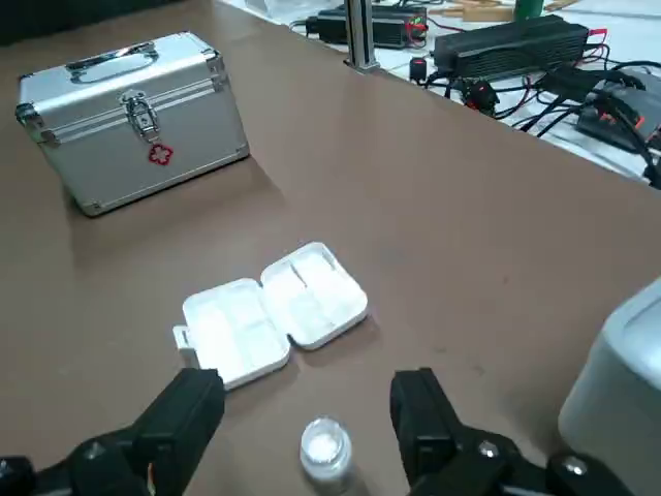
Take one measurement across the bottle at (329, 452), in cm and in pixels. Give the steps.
Physical size ≈ 3.4 cm
Edges: (300, 452), (352, 452)
Size in the image = 352 - 300 = 52 px
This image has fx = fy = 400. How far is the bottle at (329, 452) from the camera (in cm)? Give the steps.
Depth = focal length * physical size / size in the image = 400 * 3.4 / 52 = 26.2 cm
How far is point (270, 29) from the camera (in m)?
1.13
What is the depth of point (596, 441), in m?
0.24
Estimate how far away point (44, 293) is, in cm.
45.4
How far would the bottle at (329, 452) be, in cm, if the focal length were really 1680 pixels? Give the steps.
Depth = focal length * physical size / size in the image = 1680 * 3.4 / 52 = 109.8 cm
